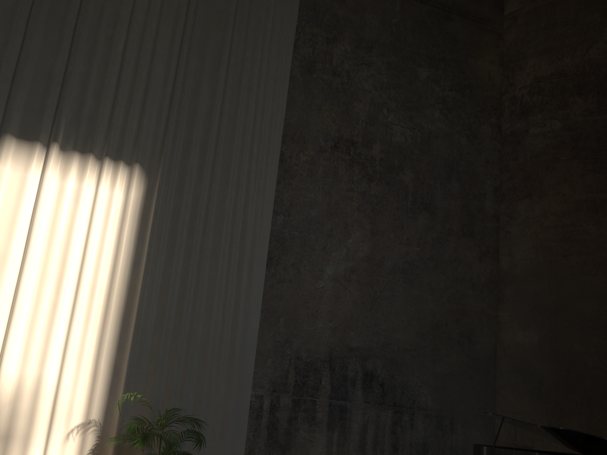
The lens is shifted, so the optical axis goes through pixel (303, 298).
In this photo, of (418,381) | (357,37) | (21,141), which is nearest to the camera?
(21,141)

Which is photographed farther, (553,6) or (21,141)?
(553,6)

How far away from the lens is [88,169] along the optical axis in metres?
6.79

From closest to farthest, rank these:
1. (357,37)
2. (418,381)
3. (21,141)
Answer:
1. (21,141)
2. (418,381)
3. (357,37)

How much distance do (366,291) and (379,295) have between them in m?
0.23

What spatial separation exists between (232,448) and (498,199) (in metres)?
6.03

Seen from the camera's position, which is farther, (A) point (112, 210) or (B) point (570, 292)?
(B) point (570, 292)

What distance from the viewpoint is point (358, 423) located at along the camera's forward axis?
747cm

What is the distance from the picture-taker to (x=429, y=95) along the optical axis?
350 inches

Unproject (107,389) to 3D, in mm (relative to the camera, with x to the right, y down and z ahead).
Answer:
(-2418, 1131, 6429)

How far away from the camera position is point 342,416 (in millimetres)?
7412

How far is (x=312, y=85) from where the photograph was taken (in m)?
8.25

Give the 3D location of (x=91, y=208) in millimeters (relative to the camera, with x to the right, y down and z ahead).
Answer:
(-2758, -1160, 6779)

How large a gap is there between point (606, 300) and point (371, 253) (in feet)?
11.6

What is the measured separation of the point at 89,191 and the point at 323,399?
422 cm

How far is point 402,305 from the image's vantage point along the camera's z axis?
802cm

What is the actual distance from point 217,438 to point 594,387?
540 centimetres

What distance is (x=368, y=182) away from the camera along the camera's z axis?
8.24 meters

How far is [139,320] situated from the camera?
6599 millimetres

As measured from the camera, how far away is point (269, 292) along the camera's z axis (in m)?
7.42

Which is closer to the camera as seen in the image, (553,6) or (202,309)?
(202,309)

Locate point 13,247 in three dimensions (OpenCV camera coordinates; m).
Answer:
(-3.54, -0.61, 6.37)

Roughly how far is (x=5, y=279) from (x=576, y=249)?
803 centimetres
